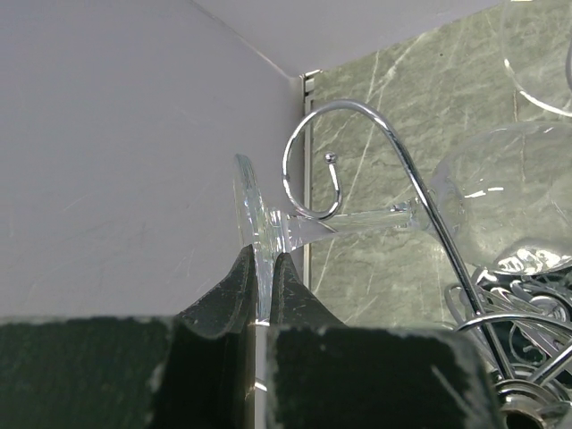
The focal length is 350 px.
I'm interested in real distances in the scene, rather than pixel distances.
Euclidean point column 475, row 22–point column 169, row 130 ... 0.405 meters
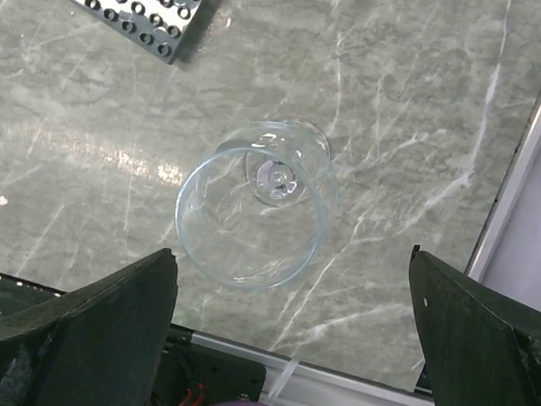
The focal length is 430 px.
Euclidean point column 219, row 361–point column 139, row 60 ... 0.284 meters
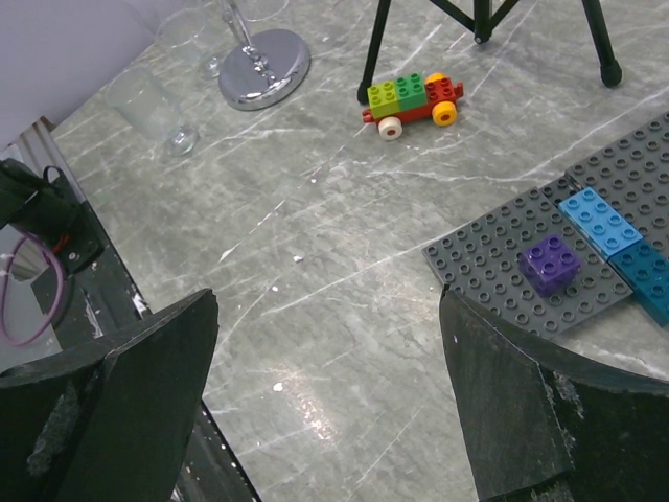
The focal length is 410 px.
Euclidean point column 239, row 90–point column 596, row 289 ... 0.524 meters
